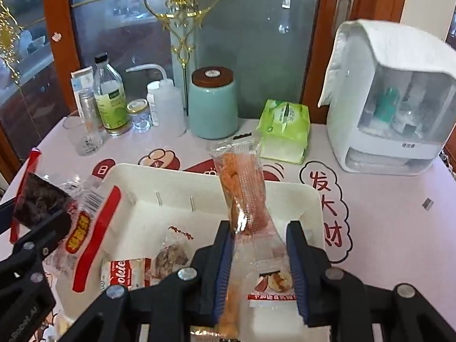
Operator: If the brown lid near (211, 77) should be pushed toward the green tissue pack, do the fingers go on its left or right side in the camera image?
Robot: left
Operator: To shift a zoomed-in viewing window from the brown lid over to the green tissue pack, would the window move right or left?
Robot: right
